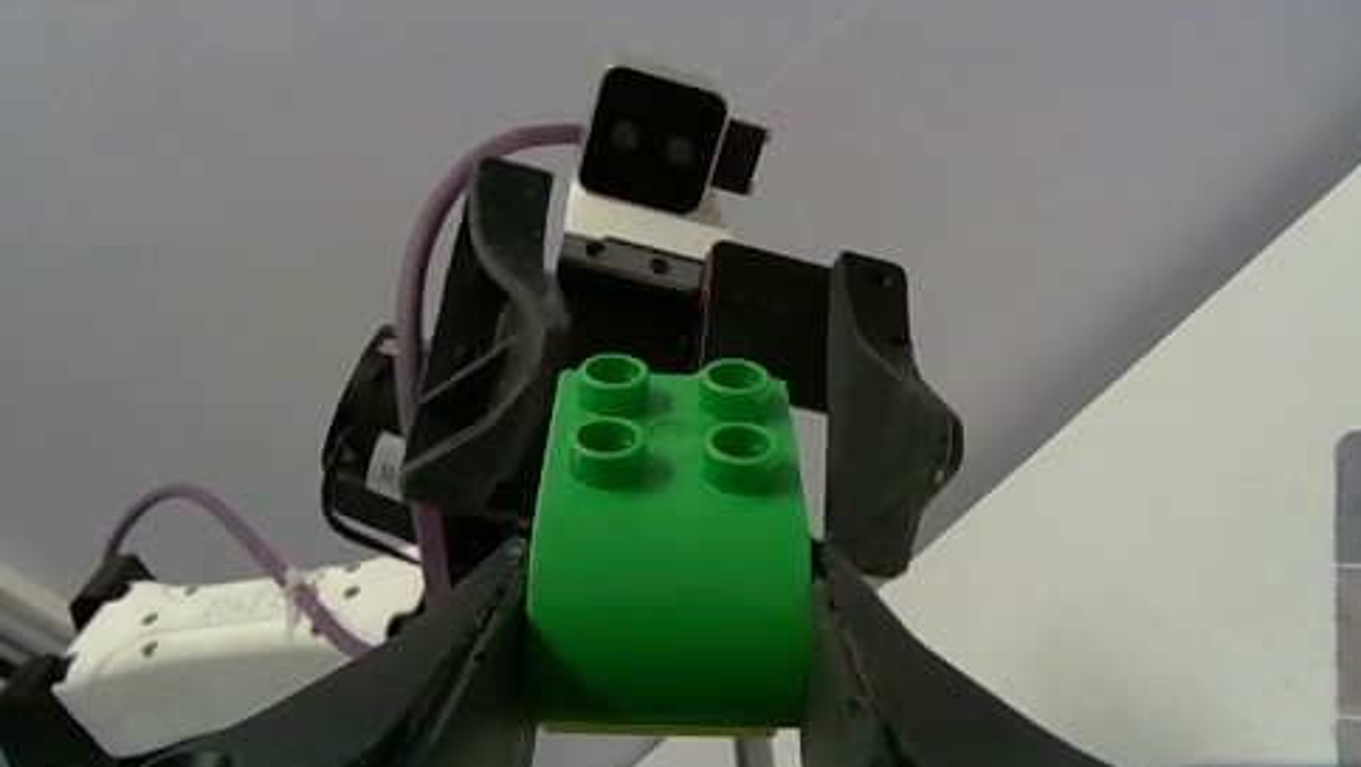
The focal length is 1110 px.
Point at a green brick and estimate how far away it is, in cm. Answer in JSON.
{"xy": [669, 579], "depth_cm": 12.2}
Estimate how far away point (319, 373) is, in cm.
78.1
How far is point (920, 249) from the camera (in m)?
0.779
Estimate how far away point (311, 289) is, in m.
0.759
